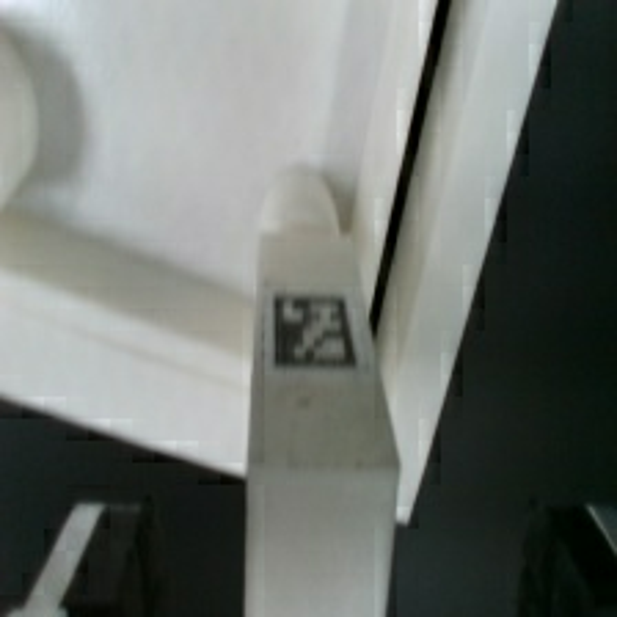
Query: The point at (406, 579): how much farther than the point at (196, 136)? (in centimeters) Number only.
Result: 6.2
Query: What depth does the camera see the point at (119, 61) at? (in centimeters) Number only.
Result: 15.4
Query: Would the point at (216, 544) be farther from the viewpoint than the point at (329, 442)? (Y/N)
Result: Y
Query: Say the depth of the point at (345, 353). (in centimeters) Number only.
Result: 10.1
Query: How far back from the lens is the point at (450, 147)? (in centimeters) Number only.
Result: 14.1
